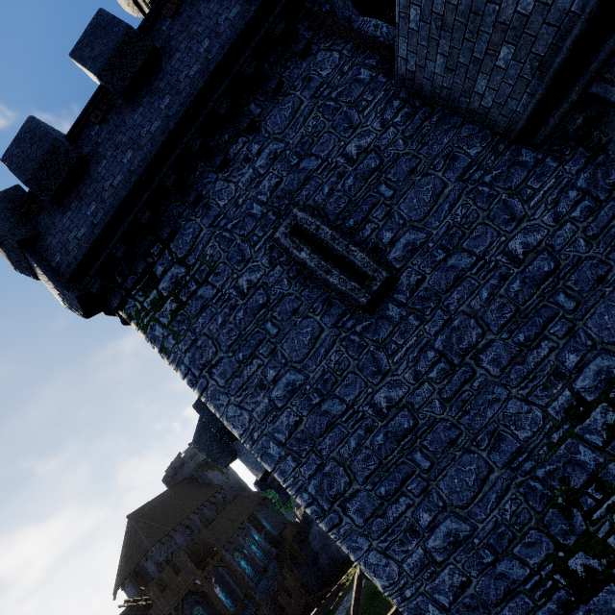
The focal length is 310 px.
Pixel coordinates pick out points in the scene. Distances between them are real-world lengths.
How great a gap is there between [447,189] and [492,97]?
146 cm

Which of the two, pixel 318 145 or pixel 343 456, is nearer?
pixel 343 456

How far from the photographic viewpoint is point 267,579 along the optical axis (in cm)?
3675

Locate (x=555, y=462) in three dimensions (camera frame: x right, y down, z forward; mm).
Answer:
(3853, 2407, 4770)

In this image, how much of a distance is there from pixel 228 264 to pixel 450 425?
5265 millimetres

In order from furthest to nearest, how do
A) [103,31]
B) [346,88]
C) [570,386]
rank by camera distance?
1. [103,31]
2. [346,88]
3. [570,386]

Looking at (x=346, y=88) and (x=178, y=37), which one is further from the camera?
(x=178, y=37)

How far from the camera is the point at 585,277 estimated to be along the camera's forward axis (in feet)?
16.2

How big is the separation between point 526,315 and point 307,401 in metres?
4.07

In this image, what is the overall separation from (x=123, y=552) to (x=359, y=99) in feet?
167

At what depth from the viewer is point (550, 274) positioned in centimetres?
507

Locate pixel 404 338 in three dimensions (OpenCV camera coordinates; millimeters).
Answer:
(1743, 564, 5551)

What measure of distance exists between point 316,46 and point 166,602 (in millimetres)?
37890

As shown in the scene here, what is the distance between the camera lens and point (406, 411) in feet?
17.7

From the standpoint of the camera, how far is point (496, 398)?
5.07 metres

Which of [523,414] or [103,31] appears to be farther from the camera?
[103,31]

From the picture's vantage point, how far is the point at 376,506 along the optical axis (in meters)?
5.37

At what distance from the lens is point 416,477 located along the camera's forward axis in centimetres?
525

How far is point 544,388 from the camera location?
16.1ft

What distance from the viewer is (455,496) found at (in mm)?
5074

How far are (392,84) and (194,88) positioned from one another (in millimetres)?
4270

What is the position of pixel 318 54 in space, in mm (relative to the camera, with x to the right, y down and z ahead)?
(239, -5471, 6645)

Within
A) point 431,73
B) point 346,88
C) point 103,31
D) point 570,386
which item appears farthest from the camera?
point 103,31
